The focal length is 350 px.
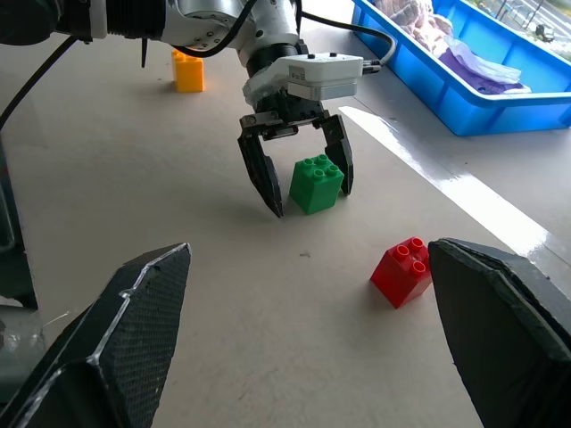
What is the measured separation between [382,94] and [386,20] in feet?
0.42

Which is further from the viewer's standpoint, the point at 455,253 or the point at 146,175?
the point at 146,175

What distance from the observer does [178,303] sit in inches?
3.59

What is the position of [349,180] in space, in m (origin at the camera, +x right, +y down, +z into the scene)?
(0.065, -0.032, 0.329)

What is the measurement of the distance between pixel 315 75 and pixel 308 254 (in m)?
0.13

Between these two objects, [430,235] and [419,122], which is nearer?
[430,235]

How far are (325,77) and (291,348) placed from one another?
18.0 cm

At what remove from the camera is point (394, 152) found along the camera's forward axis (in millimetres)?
397

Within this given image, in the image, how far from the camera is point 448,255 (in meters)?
0.09

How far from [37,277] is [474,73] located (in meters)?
0.58

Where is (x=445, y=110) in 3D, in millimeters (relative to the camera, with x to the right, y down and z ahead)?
(215, -137, 452)

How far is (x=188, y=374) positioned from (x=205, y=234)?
0.347ft

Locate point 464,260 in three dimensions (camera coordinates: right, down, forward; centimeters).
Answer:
(4.3, 1.1, 8.1)

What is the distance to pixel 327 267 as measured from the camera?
27.2 centimetres

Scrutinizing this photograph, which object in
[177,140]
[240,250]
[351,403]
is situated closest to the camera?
[351,403]

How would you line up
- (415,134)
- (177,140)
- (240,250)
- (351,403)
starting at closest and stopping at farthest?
(351,403) → (240,250) → (177,140) → (415,134)

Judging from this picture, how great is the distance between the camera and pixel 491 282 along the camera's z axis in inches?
2.74

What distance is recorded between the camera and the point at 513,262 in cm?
7.3

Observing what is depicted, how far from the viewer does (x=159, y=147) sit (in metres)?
0.34

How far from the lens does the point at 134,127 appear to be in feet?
1.15

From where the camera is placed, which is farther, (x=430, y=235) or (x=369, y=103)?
(x=369, y=103)

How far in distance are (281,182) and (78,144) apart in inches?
7.51

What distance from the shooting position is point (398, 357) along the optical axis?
0.754ft
